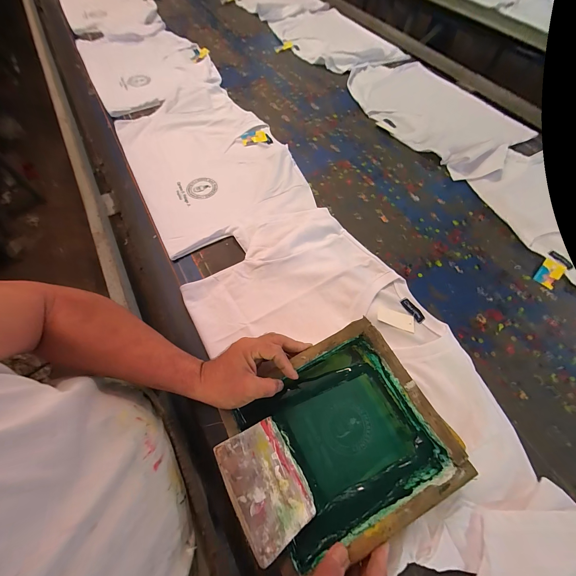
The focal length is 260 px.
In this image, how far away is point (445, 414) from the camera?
41.5 centimetres

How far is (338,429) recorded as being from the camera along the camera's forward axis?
38.8cm

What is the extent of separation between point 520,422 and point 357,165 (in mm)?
645

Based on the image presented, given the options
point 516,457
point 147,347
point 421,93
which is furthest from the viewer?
point 421,93

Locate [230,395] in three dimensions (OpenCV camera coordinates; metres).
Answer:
(-0.075, 0.141, 0.343)

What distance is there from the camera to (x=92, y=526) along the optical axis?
21.3cm

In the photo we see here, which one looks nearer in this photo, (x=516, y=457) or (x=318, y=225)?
(x=516, y=457)

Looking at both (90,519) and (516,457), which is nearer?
(90,519)

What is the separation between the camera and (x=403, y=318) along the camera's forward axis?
48.8 cm

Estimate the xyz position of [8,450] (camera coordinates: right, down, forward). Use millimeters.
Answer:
(-199, 116, 186)

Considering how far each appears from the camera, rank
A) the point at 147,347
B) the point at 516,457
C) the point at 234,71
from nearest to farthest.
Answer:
the point at 147,347, the point at 516,457, the point at 234,71

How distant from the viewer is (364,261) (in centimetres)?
54.9

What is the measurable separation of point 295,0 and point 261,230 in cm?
126.7

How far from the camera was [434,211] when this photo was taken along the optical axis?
0.632m

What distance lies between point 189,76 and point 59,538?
3.753ft

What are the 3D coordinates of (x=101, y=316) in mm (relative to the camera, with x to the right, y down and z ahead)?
(-245, 37, 343)

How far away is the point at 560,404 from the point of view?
17.01 inches

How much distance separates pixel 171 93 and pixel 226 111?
179 millimetres

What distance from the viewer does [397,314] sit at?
49.2cm

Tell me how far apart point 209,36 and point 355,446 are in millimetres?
1462

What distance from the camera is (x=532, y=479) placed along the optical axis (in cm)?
37.1

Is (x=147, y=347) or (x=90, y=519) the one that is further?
(x=147, y=347)

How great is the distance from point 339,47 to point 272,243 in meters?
1.011
